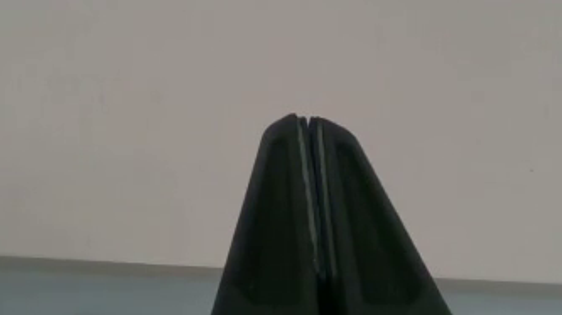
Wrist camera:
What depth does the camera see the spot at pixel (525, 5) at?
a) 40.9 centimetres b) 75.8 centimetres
a)
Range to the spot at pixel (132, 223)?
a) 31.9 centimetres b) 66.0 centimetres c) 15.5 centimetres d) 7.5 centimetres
a)
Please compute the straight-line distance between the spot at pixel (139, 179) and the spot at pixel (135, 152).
2.0 centimetres
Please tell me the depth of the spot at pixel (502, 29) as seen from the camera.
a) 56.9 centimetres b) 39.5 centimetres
b)
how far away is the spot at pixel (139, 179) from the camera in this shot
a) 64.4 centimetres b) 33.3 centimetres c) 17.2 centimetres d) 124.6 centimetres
b)
